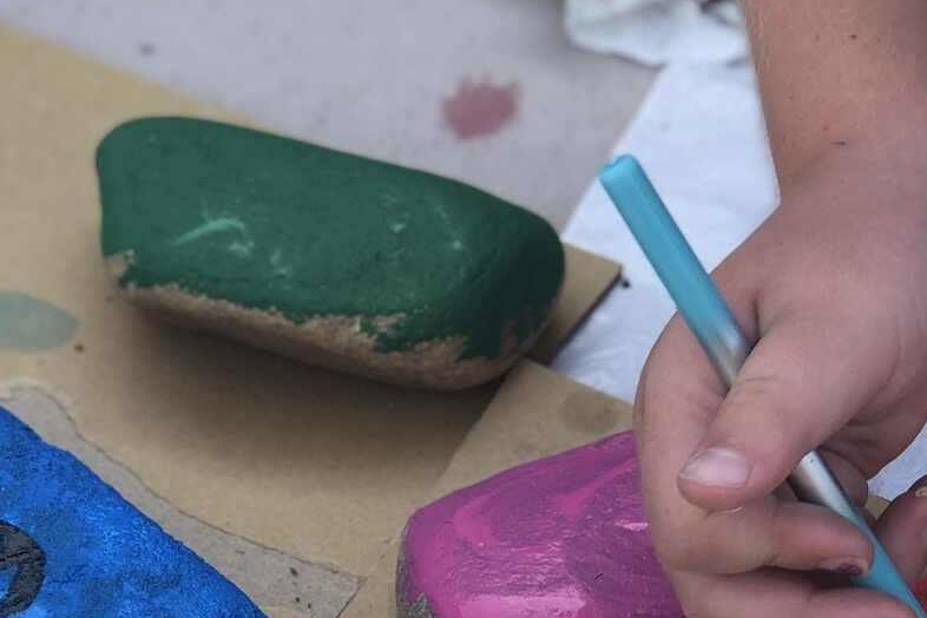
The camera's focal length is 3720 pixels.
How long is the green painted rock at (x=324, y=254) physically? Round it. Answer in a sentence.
At full length, the green painted rock at (x=324, y=254) measures close to 11 centimeters.
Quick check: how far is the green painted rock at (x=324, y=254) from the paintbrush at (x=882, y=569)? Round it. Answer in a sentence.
distance from the green painted rock at (x=324, y=254) to the paintbrush at (x=882, y=569) is roughly 19 centimeters
